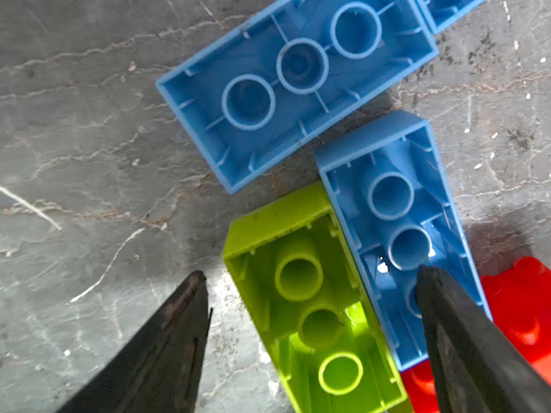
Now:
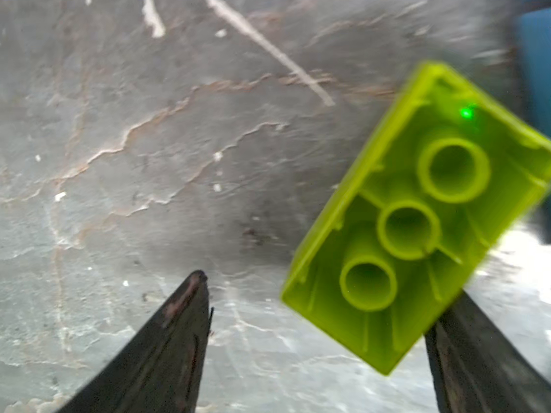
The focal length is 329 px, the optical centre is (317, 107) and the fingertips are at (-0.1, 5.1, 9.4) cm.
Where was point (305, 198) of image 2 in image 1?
[43, 315]
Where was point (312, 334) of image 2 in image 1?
out of view
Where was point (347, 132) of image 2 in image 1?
[78, 251]
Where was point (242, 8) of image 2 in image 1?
out of view
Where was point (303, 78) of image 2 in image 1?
[28, 208]
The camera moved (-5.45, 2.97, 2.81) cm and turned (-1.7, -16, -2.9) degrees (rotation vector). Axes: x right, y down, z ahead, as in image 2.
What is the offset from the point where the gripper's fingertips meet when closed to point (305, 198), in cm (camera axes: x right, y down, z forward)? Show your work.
Match in image 1: (43, 315)
Lens distortion: small
With the camera's turn undone = (43, 315) rotated by (1.7, 16, 2.9) degrees = (167, 260)
Parallax in x = 167 - 305 = -138 px
Pixels from centre = 167 - 317 = -150 px
Depth = (focal length * move right - pixels from centre * move ahead) / parallax = (329 * (-5.45) - (-150) * 2.81) / (-138) = (-1793.05 - (-421.5)) / (-138) = -1371.55 / (-138) = 9.9 cm
Right of the camera: about -0.4 cm
Down from the camera: about 2.6 cm
Offset = (right, down, depth) - fingertips = (-0.4, 2.6, 9.9) - (-0.1, 5.1, 9.4) = (-0.3, -2.5, 0.5) cm
Between the fingers? no
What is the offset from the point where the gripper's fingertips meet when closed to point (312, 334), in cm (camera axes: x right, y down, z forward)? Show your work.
Match in image 1: out of view, so can't triangulate
Depth by eye: about 10.8 cm
Right of the camera: about -0.1 cm
Down from the camera: about 7.0 cm
Offset = (right, down, depth) - fingertips = (-0.1, 7.0, 10.8) - (-0.1, 5.1, 9.4) = (0.0, 1.9, 1.4) cm
Between the fingers? no
